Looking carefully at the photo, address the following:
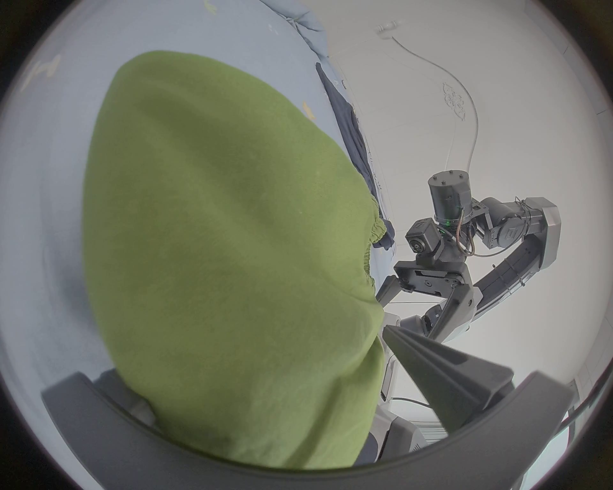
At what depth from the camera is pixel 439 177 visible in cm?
16.3

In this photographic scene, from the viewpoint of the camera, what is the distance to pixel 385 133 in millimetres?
708

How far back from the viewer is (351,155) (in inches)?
15.89

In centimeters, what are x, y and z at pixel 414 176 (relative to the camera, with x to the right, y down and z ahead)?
(54.2, -33.8, 69.3)

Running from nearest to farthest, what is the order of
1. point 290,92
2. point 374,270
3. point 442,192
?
point 442,192 < point 290,92 < point 374,270

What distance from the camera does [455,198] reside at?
152mm

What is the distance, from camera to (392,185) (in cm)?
76.4

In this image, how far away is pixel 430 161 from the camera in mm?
631

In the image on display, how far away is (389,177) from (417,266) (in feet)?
2.479

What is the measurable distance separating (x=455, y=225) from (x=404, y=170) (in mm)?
709

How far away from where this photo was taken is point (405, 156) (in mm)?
692

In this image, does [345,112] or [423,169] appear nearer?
[345,112]

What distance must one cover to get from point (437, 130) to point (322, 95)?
67.3 centimetres

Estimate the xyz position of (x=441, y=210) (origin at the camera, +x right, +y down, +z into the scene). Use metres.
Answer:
(0.177, -0.045, 0.176)

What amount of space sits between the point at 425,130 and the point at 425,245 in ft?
2.773

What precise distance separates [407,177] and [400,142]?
7.32 inches

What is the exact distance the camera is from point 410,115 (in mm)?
614

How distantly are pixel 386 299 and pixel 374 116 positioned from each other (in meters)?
0.955

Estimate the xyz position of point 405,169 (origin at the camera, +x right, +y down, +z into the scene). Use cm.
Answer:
(50.3, -37.8, 70.7)

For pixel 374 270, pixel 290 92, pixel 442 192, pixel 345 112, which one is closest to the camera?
pixel 442 192

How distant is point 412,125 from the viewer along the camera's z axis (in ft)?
2.056

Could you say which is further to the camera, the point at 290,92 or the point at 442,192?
the point at 290,92

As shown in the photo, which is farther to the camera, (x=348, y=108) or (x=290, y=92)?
(x=348, y=108)
